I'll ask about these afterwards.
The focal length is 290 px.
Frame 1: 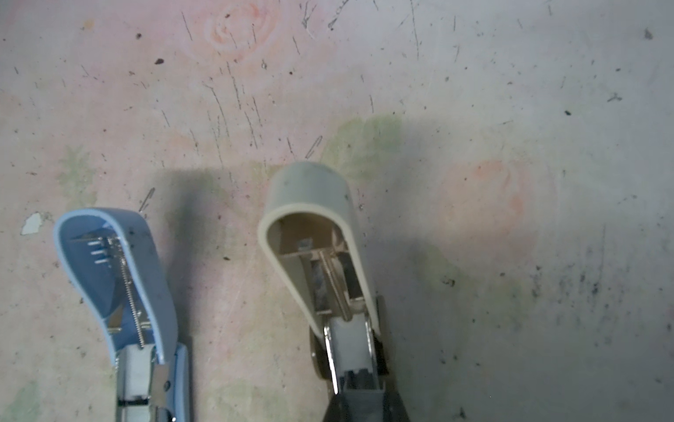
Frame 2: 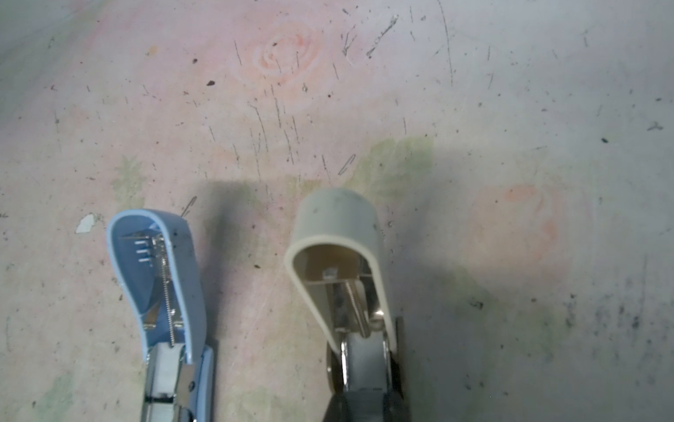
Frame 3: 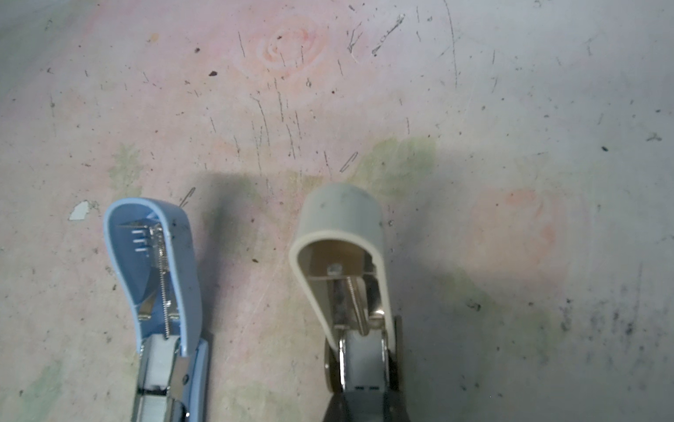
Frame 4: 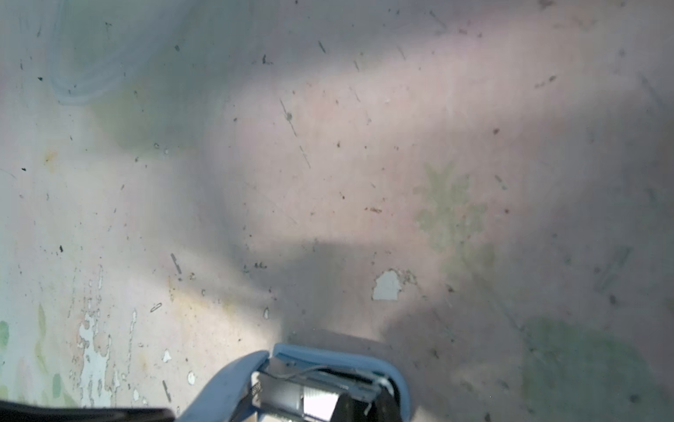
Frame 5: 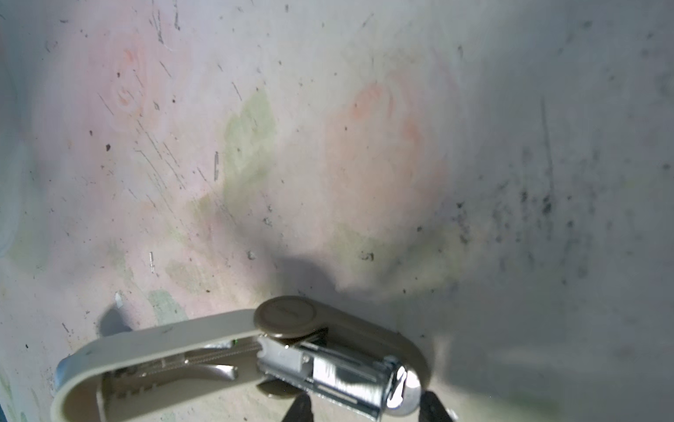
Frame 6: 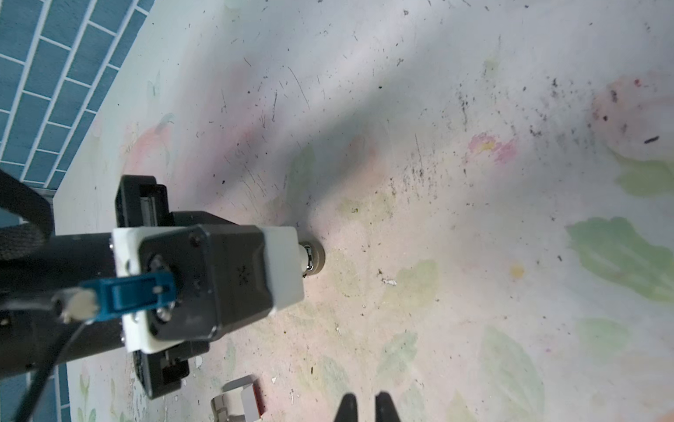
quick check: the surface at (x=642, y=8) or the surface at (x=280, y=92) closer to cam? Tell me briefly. The surface at (x=642, y=8) is closest.
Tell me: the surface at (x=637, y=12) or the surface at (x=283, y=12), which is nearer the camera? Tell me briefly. The surface at (x=637, y=12), by the look of it.
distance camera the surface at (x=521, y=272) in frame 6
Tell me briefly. 15.5 centimeters or so.
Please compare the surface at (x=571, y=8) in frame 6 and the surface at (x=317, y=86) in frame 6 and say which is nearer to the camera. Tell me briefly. Looks like the surface at (x=571, y=8) in frame 6.
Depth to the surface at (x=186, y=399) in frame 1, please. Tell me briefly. The surface at (x=186, y=399) in frame 1 sits about 12.5 centimeters away.
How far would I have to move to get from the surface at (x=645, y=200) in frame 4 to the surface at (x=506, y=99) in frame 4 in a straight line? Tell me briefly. Best guess: 4.1 centimeters.
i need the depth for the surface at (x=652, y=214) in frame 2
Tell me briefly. Around 10.8 centimeters.
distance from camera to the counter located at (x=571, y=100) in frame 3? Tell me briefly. Approximately 13.3 centimeters.
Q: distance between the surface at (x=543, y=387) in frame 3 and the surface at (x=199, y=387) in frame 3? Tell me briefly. ~13.9 centimeters
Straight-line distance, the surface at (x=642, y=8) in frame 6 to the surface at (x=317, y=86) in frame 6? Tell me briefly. They're about 20.6 centimeters apart.
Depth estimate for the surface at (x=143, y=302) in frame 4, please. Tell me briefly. Roughly 18.5 centimeters.
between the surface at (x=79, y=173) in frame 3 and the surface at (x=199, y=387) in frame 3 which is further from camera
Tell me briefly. It's the surface at (x=79, y=173) in frame 3.
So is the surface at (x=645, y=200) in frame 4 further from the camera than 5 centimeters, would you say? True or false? true
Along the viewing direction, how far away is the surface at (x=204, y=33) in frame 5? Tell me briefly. Roughly 13.7 centimeters from the viewpoint.
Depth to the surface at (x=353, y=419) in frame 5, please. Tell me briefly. 11.9 centimeters from the camera.
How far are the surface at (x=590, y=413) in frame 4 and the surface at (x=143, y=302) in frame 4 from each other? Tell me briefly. It comes to 21.6 centimeters.
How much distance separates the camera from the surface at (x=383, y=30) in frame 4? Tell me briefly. Roughly 10.3 centimeters from the viewpoint.
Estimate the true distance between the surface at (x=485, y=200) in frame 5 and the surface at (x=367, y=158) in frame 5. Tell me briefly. 4.0 centimeters or so.
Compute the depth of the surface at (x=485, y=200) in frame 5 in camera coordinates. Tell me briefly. I'd estimate 8.3 centimeters.
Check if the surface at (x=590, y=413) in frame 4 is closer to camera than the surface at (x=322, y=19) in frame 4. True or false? true
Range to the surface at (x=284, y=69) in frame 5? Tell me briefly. Estimated at 11.7 centimeters.
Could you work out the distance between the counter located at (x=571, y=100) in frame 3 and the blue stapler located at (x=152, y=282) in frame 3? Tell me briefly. ~20.0 centimeters
